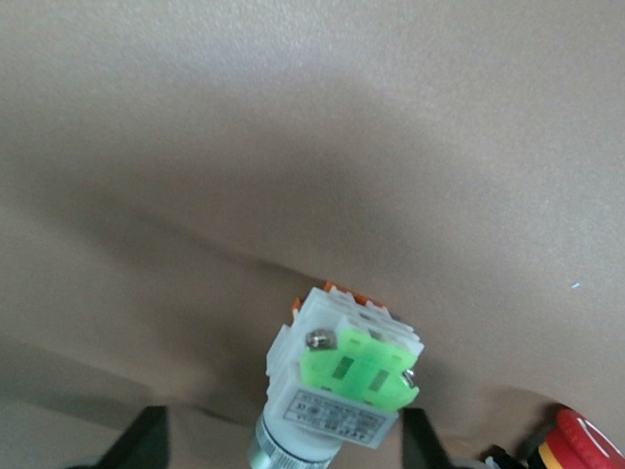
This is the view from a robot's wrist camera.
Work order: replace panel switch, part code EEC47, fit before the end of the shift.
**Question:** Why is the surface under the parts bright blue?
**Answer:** It isn't blue; it's tan.

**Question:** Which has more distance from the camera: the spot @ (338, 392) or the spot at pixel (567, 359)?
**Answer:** the spot at pixel (567, 359)

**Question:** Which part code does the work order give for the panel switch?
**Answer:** The work order gives the part code EEC47.

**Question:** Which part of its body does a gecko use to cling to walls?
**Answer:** A gecko clings to walls with its toe pads, which are covered in tiny hairs.

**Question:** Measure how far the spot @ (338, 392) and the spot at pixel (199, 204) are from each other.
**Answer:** ~67 mm

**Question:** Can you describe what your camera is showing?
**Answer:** A white switch-like component with a green panel lies on a tan surface near your dark gripper fingers, with part of a red button at the lower right.

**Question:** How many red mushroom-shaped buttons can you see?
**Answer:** Just one.

